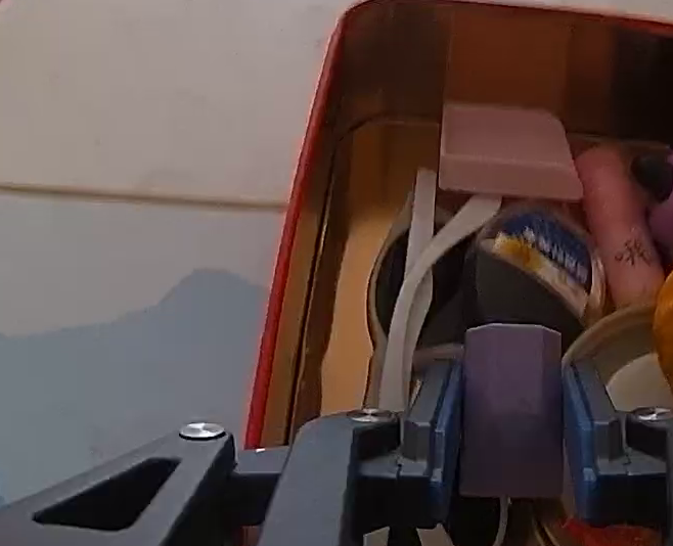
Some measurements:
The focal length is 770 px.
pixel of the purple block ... column 507, row 404
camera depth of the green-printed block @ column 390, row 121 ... not in frame
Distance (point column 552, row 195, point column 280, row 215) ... 8.5 cm
